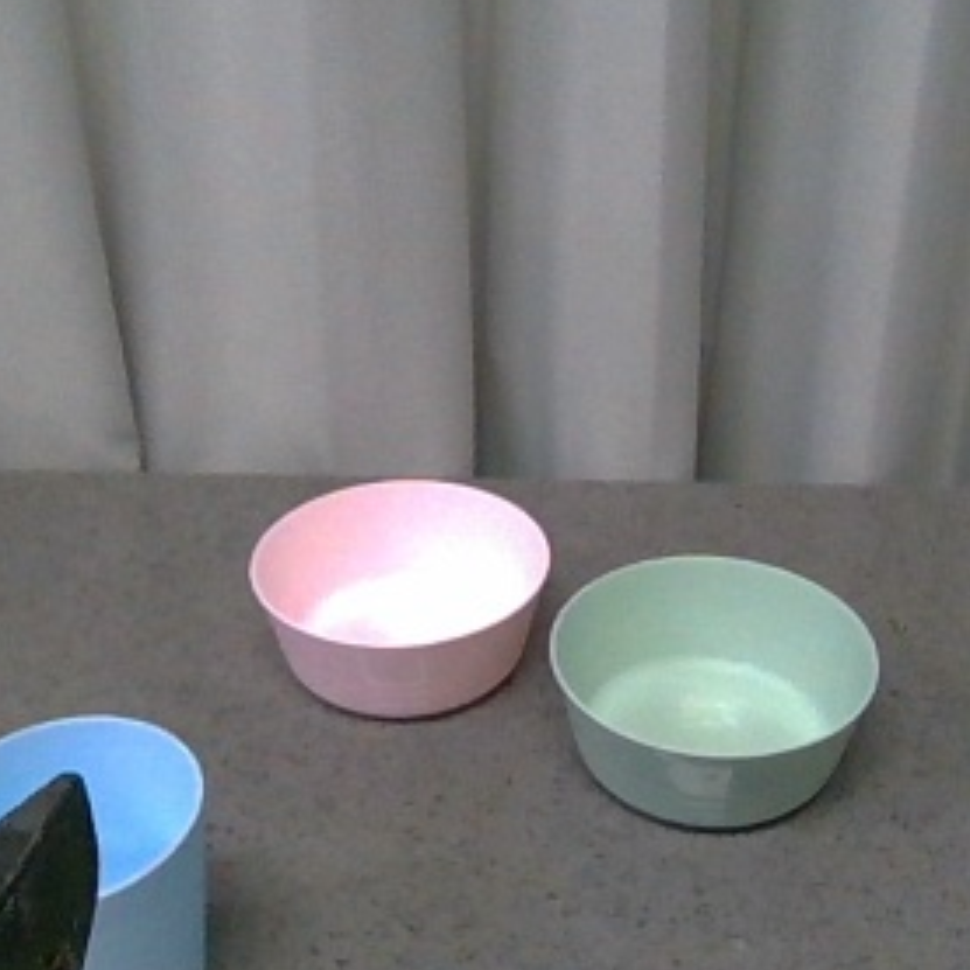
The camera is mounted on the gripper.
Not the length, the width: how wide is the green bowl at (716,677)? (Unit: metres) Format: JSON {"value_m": 0.114}
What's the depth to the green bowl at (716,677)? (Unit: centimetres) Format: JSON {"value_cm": 56.3}
